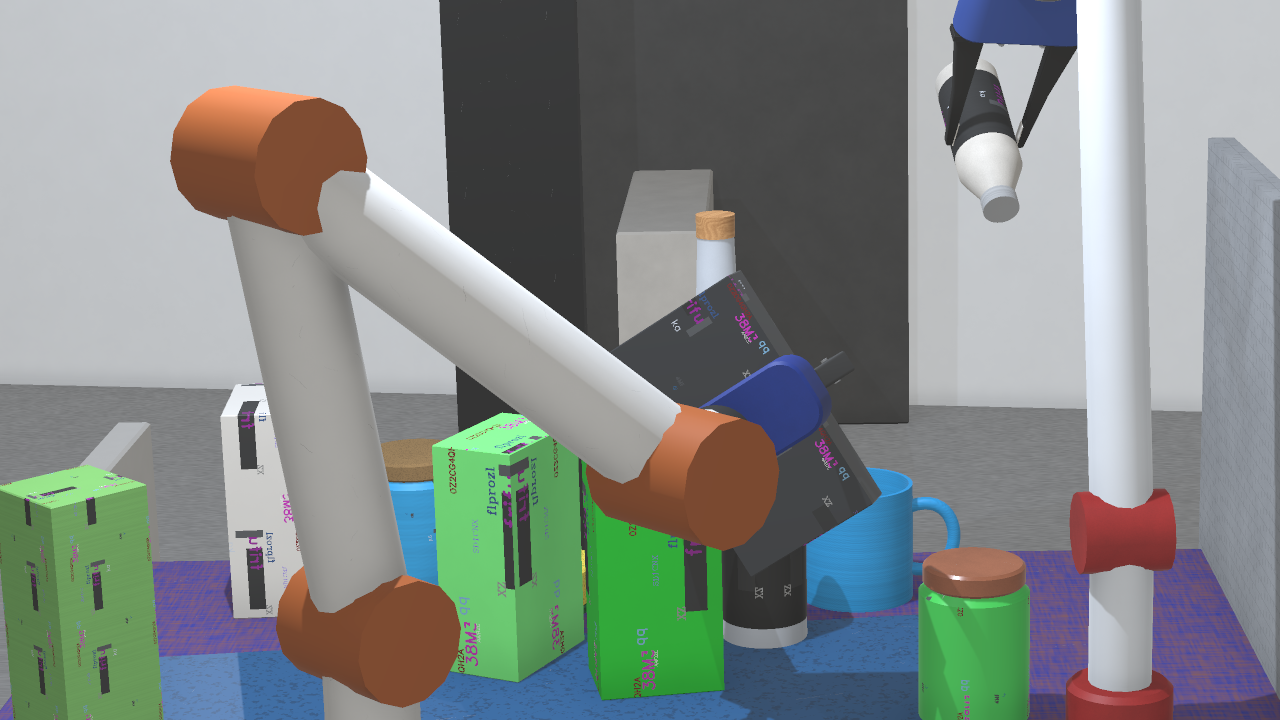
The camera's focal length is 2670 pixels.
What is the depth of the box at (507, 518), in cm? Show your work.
True size ≈ 19.7 cm
Endpoints: (503, 413), (515, 681)
Size in the image = √((515 - 503)² + (681 - 413)²) = 268 px
Distance = focal length × true size / size in the image = 2670 × 19.7 / 268 = 196.3 cm
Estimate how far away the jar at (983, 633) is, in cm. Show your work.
True size ≈ 7.3 cm
Endpoints: (918, 633), (1029, 633)
Size in the image = 1029 - 918 = 111 px
Distance = focal length × true size / size in the image = 2670 × 7.3 / 111 = 175.6 cm
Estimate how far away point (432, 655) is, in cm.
156.0
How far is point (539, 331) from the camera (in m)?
1.480
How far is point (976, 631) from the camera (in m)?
1.760
